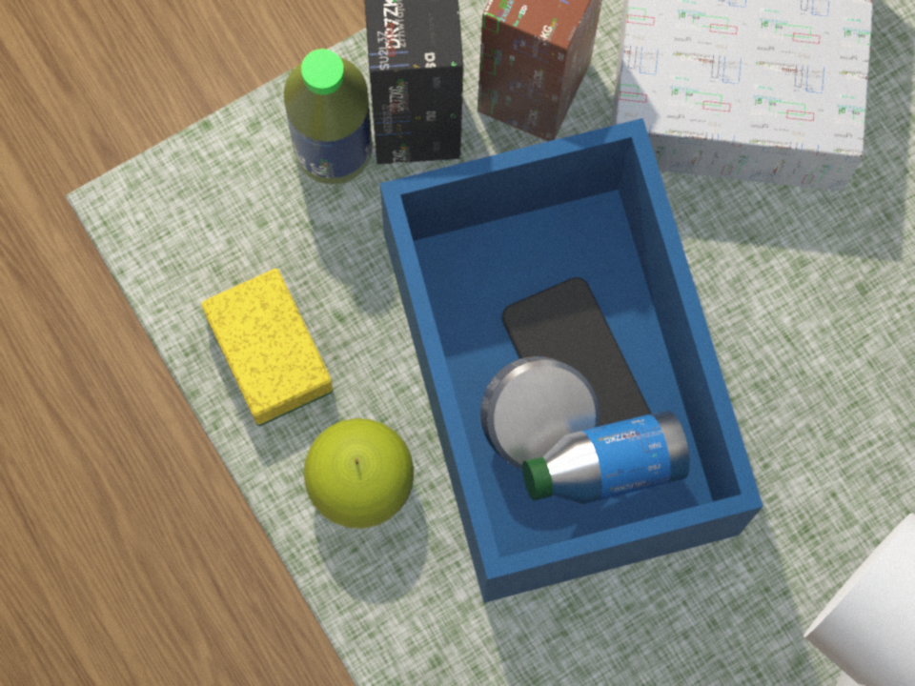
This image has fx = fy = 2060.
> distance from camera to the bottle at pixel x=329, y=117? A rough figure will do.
Approximately 1.5 m.
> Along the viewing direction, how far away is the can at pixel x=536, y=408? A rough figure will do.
Approximately 1.5 m.
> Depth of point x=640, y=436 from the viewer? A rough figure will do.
Approximately 1.5 m.
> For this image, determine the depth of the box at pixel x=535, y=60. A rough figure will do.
Approximately 1.5 m.
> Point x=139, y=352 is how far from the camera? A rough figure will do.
Approximately 2.3 m.
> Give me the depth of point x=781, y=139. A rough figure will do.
Approximately 1.6 m.
